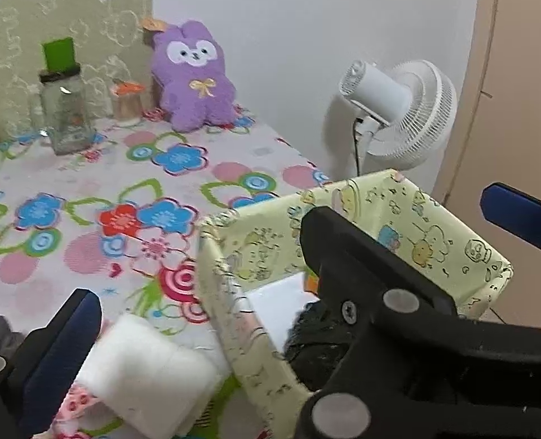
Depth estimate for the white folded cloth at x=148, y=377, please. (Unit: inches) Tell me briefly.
I'd say 8.4 inches.

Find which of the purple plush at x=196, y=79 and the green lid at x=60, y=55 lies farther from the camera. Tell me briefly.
The purple plush, it's more distant.

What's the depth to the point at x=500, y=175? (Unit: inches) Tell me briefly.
40.6 inches or so.

